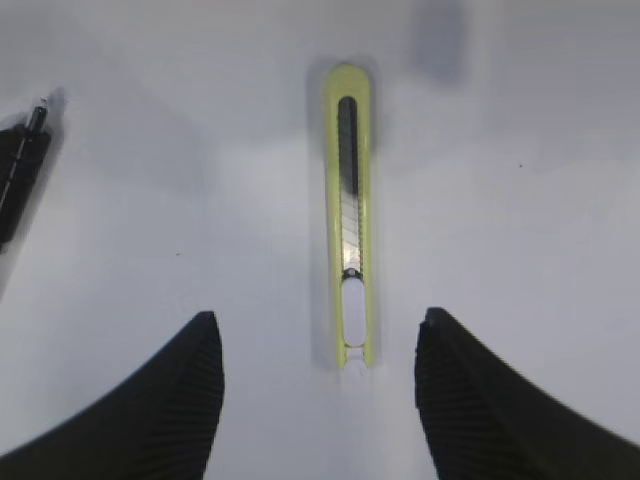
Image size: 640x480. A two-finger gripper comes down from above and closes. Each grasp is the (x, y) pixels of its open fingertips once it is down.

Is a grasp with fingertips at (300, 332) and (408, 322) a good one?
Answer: Yes

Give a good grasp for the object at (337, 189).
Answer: [[282, 203], [415, 201]]

